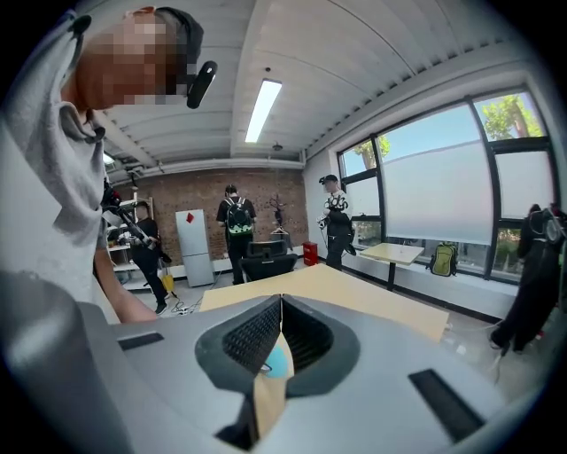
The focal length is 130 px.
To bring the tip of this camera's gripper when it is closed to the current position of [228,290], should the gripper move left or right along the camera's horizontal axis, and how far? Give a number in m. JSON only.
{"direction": "left", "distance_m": 0.376}

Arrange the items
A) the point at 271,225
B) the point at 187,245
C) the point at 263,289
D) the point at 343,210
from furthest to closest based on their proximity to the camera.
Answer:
1. the point at 271,225
2. the point at 187,245
3. the point at 343,210
4. the point at 263,289

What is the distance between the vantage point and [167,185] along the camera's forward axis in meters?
2.547

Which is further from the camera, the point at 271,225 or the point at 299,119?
the point at 271,225

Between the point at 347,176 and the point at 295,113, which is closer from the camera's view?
the point at 295,113

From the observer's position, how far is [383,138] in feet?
5.870

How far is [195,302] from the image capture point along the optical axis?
1.877 metres

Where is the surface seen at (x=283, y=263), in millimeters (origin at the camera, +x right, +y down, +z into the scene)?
(10, 319, 1165)

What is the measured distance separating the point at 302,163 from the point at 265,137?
1217 millimetres

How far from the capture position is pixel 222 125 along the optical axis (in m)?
1.929

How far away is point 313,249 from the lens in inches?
126.68

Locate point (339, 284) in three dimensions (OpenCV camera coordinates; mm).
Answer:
(388, 378, 818)

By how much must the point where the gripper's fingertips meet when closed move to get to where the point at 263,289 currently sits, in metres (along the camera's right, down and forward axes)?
(-0.120, 0.371, 0.761)

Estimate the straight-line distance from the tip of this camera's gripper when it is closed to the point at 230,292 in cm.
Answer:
90.0

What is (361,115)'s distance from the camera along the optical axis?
1.677 metres

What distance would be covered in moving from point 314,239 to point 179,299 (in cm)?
354.7

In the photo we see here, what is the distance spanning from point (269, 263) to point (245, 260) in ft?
0.681

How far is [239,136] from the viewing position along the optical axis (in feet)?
7.737

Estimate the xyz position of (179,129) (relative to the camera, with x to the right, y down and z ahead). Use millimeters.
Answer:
(-1820, -1744, 1696)

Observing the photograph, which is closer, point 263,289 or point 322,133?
point 263,289

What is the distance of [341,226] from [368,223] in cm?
117.3

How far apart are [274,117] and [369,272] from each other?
3430 mm

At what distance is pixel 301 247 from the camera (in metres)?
3.960

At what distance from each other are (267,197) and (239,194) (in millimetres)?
748

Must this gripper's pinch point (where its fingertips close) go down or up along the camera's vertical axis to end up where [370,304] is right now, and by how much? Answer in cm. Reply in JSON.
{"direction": "down", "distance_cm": 34.3}

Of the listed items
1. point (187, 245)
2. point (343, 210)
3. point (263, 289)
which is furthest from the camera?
point (187, 245)

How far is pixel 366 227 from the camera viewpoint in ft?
8.002
